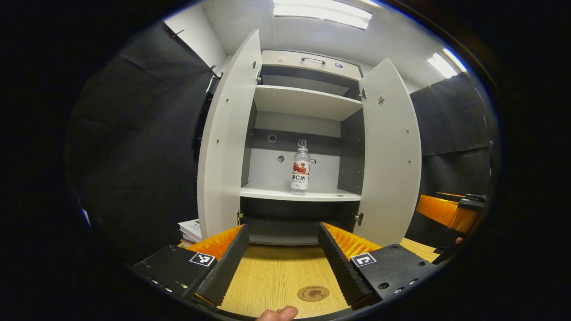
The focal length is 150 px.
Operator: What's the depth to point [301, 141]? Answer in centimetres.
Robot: 73.8 cm
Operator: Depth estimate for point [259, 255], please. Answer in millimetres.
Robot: 506 mm
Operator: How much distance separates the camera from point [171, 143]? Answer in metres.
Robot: 0.650 m
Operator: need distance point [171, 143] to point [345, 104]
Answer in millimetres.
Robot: 968 mm
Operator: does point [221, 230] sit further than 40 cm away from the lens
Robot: No
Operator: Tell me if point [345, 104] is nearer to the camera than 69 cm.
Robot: Yes
